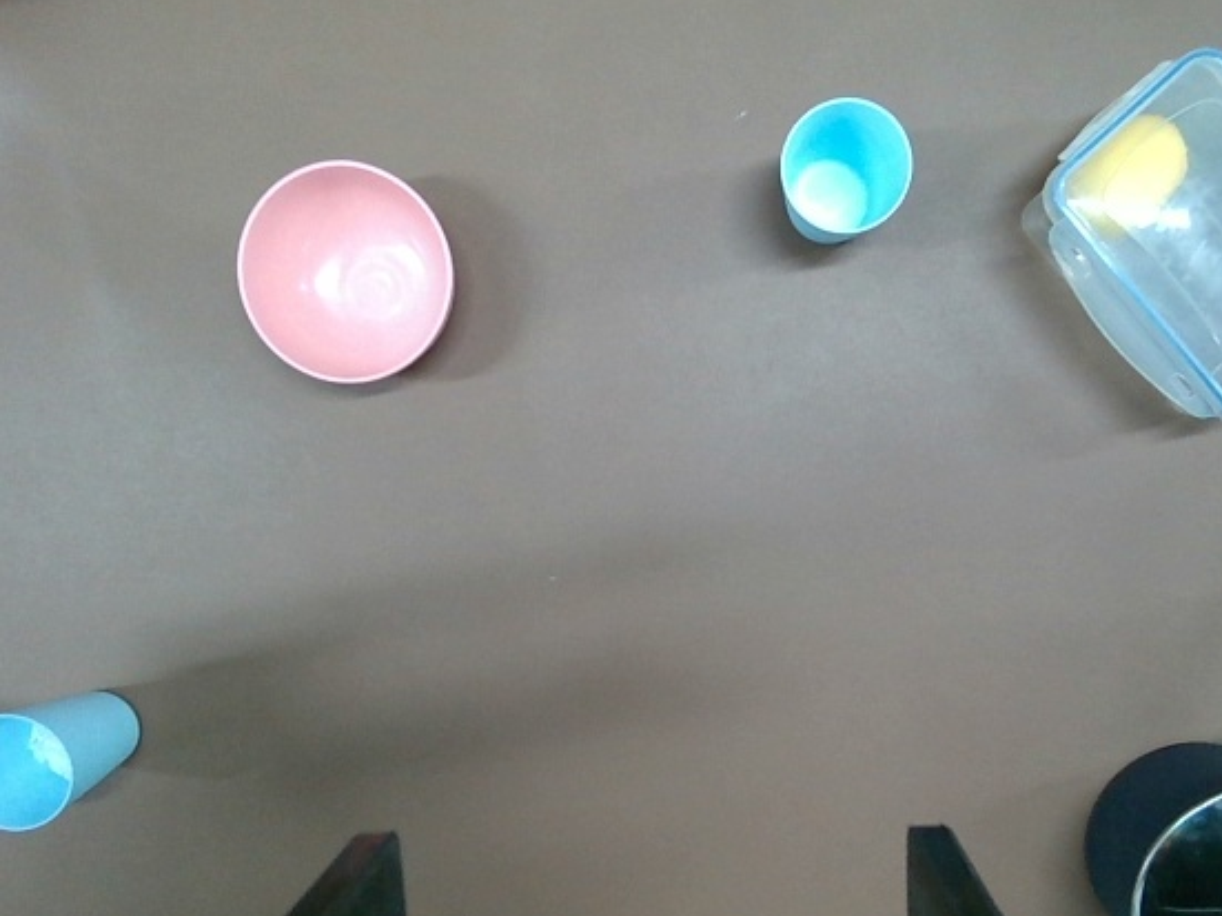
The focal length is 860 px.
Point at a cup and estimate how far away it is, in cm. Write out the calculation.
Location: (846, 163)
Opposite edges: (781, 170), (910, 170)
Apparent size = 910 - 781 = 129 px
Real size ≈ 8.1 cm
Depth = focal length · real size / apparent size = 860 · 8.1 / 129 = 54.0 cm
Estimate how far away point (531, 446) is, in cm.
59.6
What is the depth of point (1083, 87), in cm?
56.3
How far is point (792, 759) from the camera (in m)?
0.63
